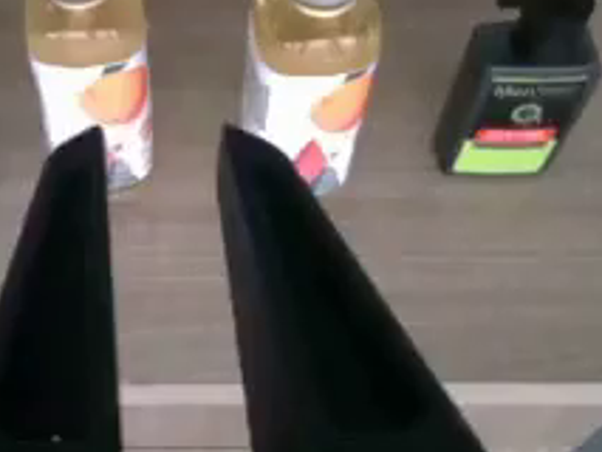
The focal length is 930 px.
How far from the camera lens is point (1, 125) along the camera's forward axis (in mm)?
580

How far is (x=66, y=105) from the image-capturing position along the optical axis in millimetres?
474

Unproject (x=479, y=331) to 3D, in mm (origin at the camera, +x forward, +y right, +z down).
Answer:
(564, 96, 60)

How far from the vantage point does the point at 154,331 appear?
52.4 centimetres

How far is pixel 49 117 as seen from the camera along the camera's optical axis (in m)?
0.491

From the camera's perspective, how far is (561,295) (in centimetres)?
58.3

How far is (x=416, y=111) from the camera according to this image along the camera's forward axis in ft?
2.104

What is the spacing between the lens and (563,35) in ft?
1.660

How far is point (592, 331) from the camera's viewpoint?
1.883 feet

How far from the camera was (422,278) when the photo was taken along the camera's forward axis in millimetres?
576
